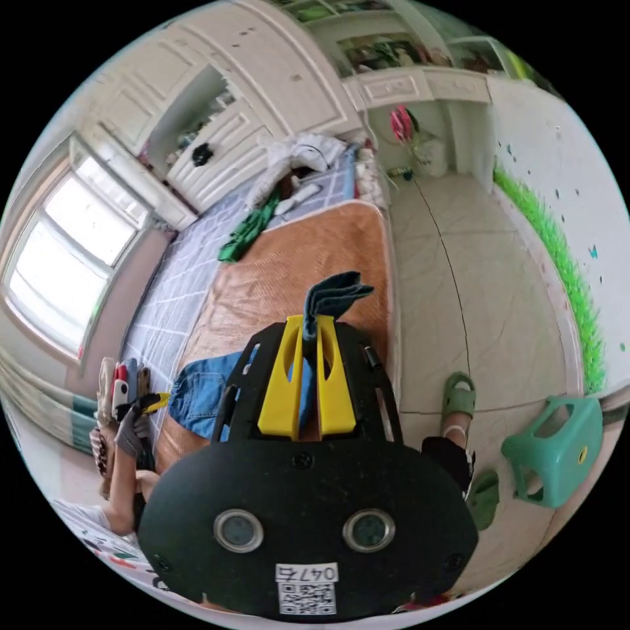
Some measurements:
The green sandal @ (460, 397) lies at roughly 62.6 centimeters from the camera.
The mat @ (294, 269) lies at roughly 57.6 centimeters from the camera.
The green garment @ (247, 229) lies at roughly 83.4 centimeters from the camera.
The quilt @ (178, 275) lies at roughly 123.1 centimeters from the camera.
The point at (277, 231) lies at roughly 74.2 centimeters from the camera.
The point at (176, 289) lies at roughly 110.8 centimeters from the camera.
